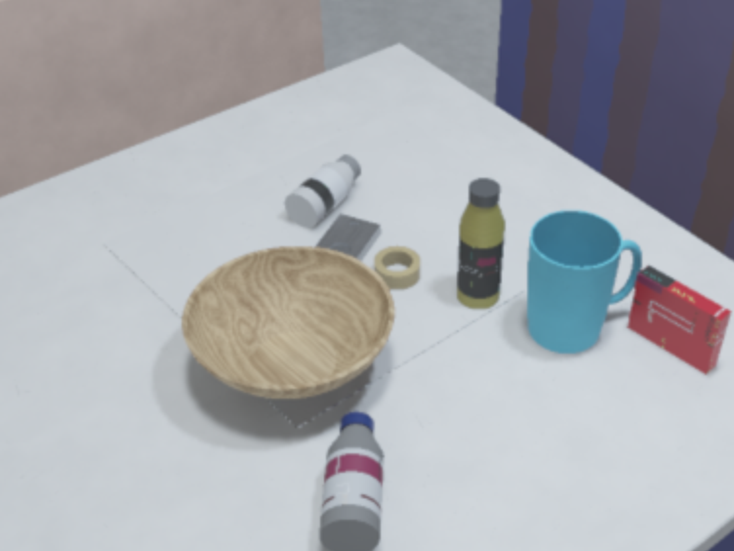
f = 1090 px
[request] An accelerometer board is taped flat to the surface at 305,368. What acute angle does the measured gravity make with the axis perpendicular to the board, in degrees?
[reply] 0 deg
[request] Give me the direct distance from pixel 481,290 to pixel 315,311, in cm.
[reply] 16 cm
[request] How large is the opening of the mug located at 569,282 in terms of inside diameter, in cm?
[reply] 8 cm
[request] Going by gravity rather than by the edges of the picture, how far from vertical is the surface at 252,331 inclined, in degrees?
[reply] 49 deg
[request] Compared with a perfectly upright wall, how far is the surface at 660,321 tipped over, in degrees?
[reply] 0 deg
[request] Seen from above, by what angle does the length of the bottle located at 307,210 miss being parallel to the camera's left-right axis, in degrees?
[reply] 57 deg
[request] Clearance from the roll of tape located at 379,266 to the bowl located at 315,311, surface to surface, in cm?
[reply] 6 cm
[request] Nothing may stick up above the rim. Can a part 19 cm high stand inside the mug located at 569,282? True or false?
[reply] false
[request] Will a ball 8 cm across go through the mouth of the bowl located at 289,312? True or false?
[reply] true
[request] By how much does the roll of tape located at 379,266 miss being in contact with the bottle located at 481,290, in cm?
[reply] 4 cm
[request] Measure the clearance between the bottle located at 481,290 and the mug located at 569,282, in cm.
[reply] 3 cm
